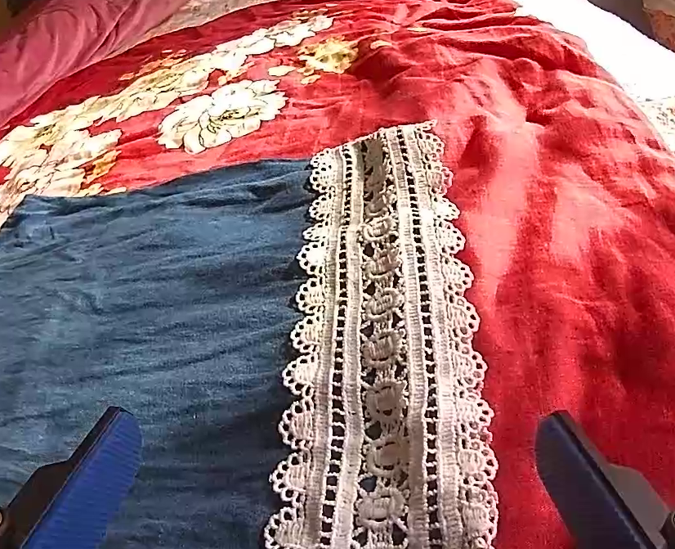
The point at (480, 537): more than 210 mm from the lens or not? True or false?
Answer:
False
Estimate the camera's range to the point at (383, 156).
Answer:
235 mm
What's the camera's distance to the point at (130, 295)?
Answer:
229 mm
